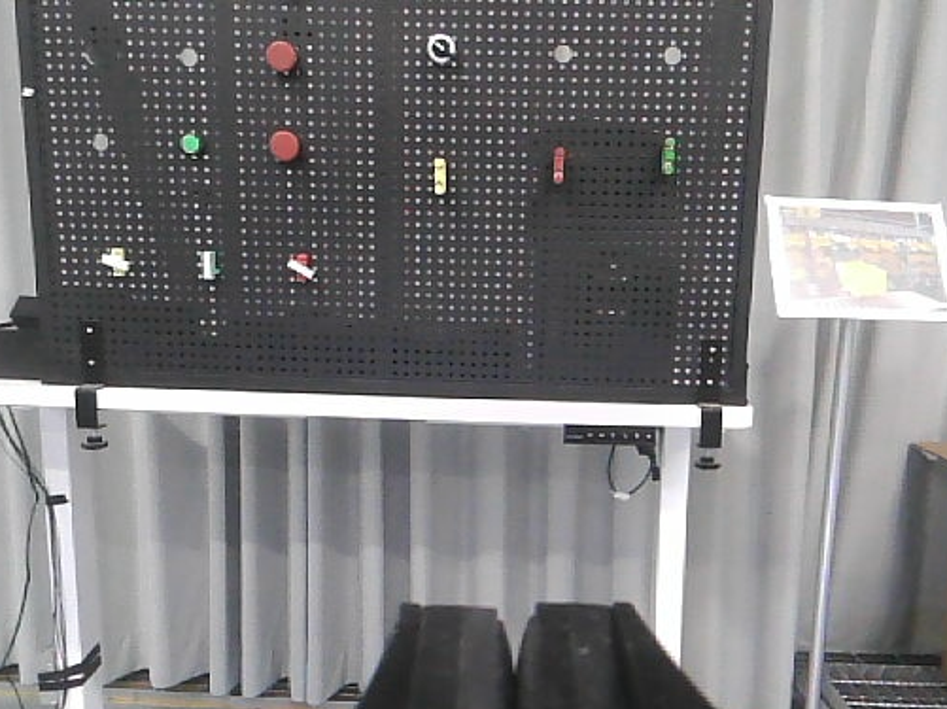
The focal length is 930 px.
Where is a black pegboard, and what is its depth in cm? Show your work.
Pixel: (386, 284)
Opposite edges: (29, 184), (757, 203)
Size in pixels = √((757 - 29)² + (203 - 184)²) = 728 px
Real size ≈ 99.4 cm
Depth = focal length · real size / size in pixels = 930 · 99.4 / 728 = 127.0 cm
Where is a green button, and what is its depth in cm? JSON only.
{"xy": [191, 144], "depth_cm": 126.6}
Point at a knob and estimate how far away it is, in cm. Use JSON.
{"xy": [443, 48], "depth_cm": 123.4}
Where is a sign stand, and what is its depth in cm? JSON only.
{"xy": [857, 259], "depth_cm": 150.1}
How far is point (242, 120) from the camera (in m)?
1.264
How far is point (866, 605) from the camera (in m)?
2.256
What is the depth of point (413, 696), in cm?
9.4
